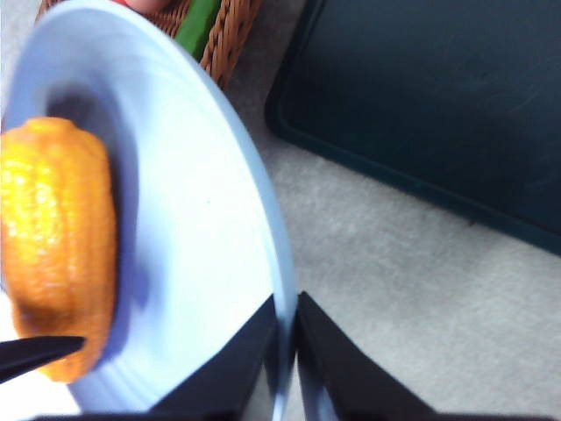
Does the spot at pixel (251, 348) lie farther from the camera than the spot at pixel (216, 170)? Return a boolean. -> false
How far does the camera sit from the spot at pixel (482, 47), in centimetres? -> The camera is 24.5 cm from the spot at pixel (482, 47).
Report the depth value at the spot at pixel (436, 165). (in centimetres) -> Close to 25.1 cm.
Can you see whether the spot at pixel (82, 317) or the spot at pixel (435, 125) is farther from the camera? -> Probably the spot at pixel (435, 125).
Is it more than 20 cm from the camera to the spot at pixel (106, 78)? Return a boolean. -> false
